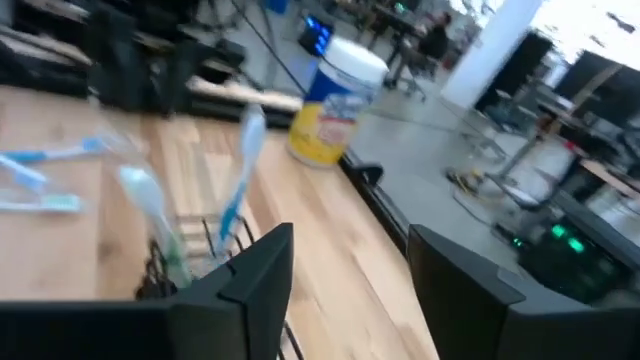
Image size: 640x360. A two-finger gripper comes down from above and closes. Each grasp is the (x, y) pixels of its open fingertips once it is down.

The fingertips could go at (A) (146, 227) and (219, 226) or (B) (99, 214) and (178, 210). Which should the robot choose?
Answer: B

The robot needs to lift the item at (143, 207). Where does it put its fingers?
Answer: [[125, 236], [169, 201]]

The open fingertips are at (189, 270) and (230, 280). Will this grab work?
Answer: No

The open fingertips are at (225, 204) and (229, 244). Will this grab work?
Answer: No

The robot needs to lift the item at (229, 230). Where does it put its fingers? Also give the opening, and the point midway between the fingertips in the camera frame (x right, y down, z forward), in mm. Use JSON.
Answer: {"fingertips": [[212, 202], [250, 214]], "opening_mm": 33, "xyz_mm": [-75, 23, 277]}

